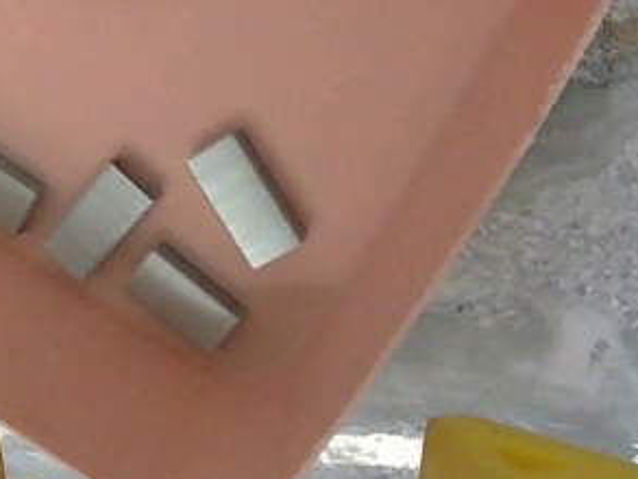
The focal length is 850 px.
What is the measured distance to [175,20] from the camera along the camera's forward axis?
166mm

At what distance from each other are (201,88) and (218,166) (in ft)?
0.054

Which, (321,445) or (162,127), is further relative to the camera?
(162,127)

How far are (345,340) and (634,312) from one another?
57mm

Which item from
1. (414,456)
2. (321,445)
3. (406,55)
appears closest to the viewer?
(321,445)

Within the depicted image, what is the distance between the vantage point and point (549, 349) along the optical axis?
17.8 cm

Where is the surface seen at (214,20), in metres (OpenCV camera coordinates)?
(-0.021, -0.044, 0.165)

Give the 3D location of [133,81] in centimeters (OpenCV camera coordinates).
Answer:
(-3.8, -3.3, 17.2)

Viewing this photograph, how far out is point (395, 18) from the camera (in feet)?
0.524

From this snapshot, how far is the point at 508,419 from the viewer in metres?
0.183

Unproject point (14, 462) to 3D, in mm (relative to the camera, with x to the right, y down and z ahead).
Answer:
(-75, 55, 207)

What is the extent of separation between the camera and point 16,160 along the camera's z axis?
18.2cm

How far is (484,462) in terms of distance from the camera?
0.083 metres

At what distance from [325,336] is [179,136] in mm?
50

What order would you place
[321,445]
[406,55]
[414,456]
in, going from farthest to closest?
[414,456] → [406,55] → [321,445]

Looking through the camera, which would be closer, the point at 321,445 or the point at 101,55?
the point at 321,445

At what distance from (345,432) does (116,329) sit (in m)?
0.054

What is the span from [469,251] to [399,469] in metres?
0.051

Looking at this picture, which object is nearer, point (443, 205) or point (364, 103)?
point (443, 205)

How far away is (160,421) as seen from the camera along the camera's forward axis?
16.8cm

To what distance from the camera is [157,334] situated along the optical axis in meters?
0.188

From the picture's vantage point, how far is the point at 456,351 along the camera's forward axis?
0.593ft

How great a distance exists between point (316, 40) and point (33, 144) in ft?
0.219
